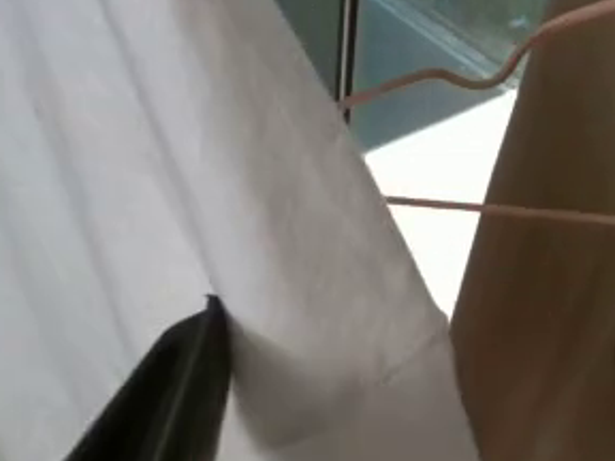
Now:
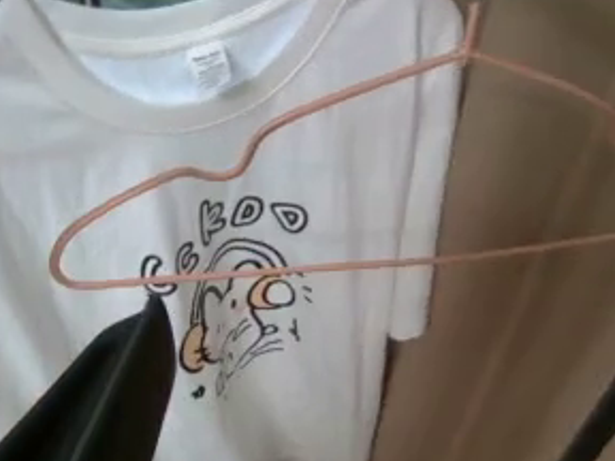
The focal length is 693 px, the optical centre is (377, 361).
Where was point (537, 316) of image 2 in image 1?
out of view
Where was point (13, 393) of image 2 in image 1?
hidden
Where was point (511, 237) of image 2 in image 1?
out of view
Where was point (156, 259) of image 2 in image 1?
hidden
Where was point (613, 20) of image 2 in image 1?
out of view
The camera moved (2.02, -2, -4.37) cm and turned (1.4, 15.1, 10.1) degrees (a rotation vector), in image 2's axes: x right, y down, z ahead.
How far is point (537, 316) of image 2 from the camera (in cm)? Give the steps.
In image 1: out of view, so can't triangulate
Depth by eye: about 70.6 cm
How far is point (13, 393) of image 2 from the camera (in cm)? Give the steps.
In image 1: hidden, so can't triangulate
Depth by eye: about 59.9 cm
